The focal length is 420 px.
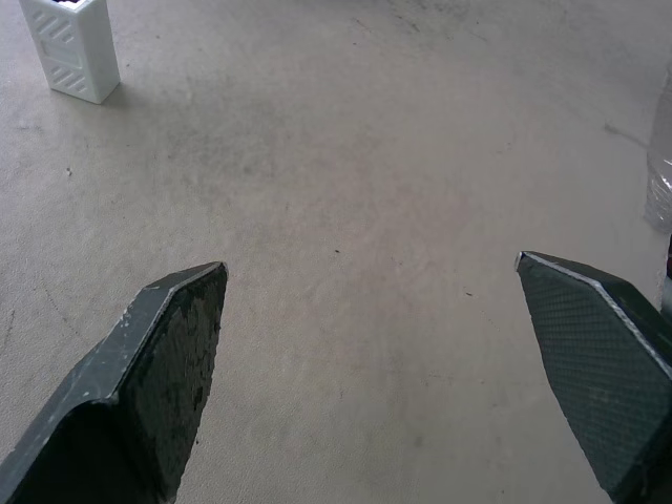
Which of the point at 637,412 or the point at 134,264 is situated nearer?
the point at 637,412

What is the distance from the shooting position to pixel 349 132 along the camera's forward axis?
0.21m

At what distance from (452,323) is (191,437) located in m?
0.12

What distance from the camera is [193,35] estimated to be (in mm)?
210

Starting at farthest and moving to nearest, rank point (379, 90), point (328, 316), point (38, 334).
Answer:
point (379, 90) > point (328, 316) > point (38, 334)

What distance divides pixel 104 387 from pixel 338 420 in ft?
0.31

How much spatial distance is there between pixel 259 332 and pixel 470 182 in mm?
134

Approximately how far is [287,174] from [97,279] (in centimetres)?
8.6

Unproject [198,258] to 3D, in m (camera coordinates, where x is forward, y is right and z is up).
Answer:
(0.151, -0.050, -0.002)

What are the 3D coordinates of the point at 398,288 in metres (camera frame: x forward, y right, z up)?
(0.170, 0.026, -0.014)

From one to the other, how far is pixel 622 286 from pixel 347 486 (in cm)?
9.8

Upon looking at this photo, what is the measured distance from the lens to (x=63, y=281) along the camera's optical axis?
0.441ft

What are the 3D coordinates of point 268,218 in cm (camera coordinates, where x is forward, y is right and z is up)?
(16.9, -2.7, 1.4)

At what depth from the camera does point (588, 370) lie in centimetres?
7.2

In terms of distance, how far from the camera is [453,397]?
15.1cm

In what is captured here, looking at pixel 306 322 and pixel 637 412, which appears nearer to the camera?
pixel 637 412

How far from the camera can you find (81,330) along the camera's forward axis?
0.13 m

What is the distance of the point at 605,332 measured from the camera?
0.07 m

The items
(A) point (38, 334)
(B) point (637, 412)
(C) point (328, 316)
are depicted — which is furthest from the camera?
(C) point (328, 316)

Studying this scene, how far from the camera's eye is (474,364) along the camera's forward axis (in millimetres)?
161

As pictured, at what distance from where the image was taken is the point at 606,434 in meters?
0.07

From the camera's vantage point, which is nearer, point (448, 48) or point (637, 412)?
point (637, 412)
